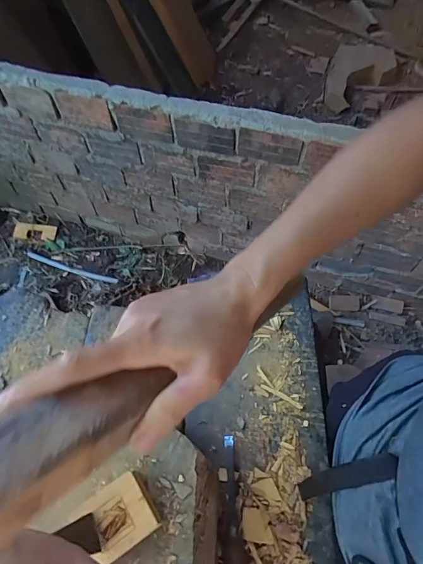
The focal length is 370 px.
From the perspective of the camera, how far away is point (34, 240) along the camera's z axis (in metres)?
1.57

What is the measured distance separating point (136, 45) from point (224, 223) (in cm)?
97.1

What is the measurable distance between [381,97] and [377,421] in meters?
1.82

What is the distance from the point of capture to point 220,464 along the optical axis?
0.61m

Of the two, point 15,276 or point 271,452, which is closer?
point 271,452

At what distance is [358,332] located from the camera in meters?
1.35

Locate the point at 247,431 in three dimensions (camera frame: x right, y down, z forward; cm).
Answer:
(6.1, 25.6, 63.8)

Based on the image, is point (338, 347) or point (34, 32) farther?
point (34, 32)

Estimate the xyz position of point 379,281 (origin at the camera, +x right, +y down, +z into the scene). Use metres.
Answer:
(0.581, -0.001, 1.291)

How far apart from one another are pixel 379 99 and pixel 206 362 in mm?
1943

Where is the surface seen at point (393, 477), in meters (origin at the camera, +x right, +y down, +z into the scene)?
(0.170, 0.184, 0.350)

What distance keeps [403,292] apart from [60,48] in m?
1.66

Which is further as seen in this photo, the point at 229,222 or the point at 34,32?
the point at 34,32

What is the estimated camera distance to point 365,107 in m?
1.74

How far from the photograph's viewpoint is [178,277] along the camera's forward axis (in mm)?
1477

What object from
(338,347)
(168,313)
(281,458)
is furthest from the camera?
(338,347)

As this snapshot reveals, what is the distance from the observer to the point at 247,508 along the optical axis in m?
0.58

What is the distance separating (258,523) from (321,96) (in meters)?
1.83

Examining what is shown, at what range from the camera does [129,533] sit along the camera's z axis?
1.278 ft

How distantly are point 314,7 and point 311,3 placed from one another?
82mm

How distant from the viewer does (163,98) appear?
100.7 centimetres

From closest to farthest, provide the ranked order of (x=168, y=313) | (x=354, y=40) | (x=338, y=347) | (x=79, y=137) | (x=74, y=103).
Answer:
(x=168, y=313), (x=74, y=103), (x=79, y=137), (x=338, y=347), (x=354, y=40)

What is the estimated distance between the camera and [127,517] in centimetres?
39.7
